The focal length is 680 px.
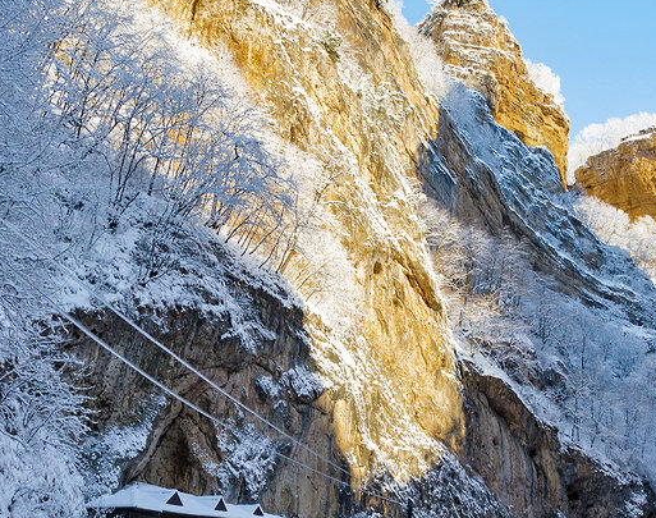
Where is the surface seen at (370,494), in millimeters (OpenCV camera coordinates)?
(2693, 14499, 41136)

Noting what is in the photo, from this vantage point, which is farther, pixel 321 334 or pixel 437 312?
pixel 437 312

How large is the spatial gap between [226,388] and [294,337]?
240 inches

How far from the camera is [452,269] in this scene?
72177 mm

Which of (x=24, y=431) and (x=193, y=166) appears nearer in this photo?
(x=24, y=431)

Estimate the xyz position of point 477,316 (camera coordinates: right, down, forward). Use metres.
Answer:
(15.60, 5.99, 68.61)

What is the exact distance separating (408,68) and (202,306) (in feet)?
175

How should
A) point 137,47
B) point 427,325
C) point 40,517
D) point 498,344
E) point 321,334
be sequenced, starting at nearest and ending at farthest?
point 40,517, point 137,47, point 321,334, point 427,325, point 498,344

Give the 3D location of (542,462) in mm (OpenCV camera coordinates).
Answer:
(19607, 18542, 59032)

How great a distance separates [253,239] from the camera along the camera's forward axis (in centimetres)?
4356

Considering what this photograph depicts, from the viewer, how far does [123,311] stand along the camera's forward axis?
30318 millimetres

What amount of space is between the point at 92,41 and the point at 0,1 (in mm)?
18898

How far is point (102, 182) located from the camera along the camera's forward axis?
34.4 m

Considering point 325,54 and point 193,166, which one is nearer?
point 193,166

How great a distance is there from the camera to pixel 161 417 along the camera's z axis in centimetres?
3201

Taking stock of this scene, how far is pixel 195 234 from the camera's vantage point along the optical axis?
36.6m

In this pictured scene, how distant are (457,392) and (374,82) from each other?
31.0m

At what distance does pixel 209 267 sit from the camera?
37.0m

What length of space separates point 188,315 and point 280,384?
728 centimetres

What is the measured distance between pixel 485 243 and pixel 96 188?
168ft

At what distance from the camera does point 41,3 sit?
21.7 metres

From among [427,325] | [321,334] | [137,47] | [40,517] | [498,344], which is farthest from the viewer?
[498,344]

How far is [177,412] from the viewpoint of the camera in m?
32.9
